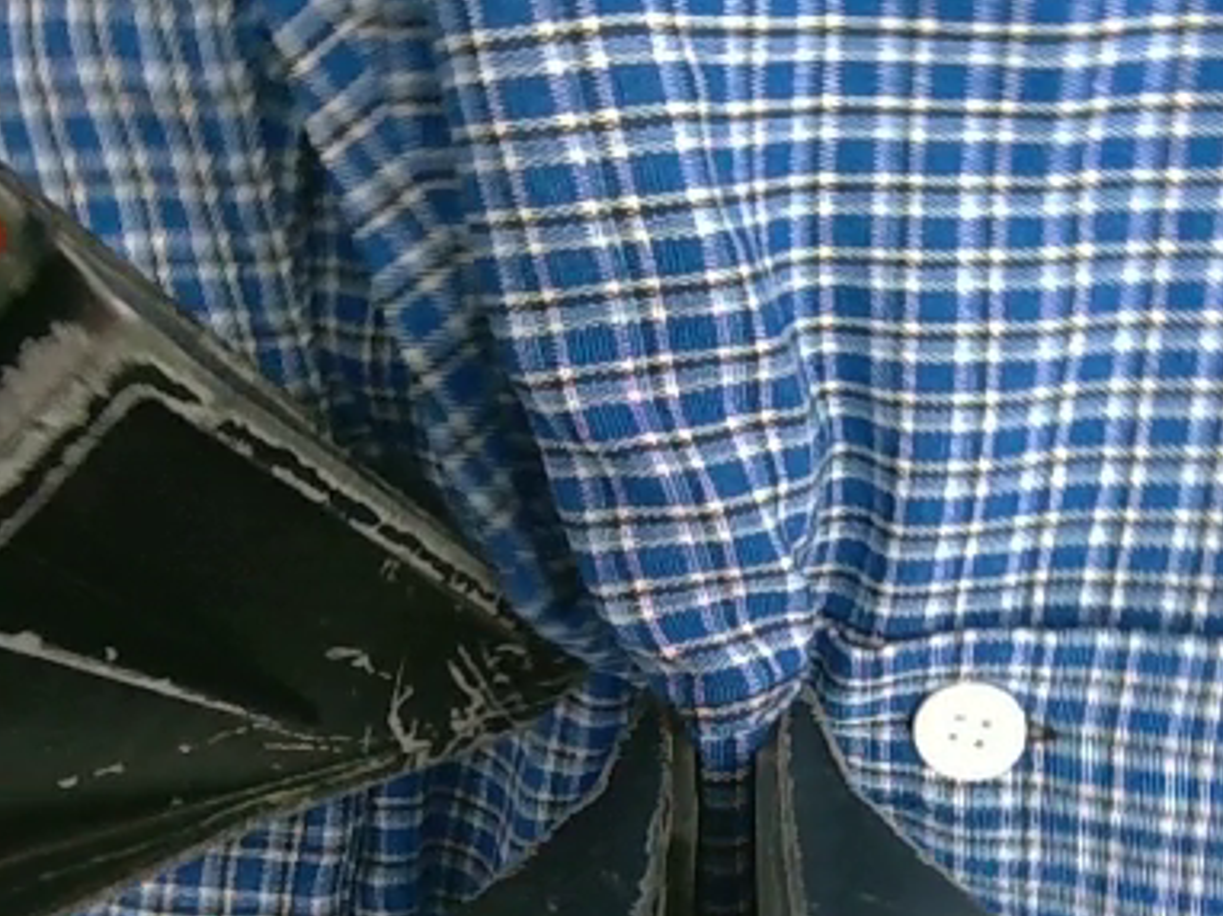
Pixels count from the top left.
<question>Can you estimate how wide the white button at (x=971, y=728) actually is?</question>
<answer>1.3cm</answer>
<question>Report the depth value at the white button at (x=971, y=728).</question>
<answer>14.6cm</answer>
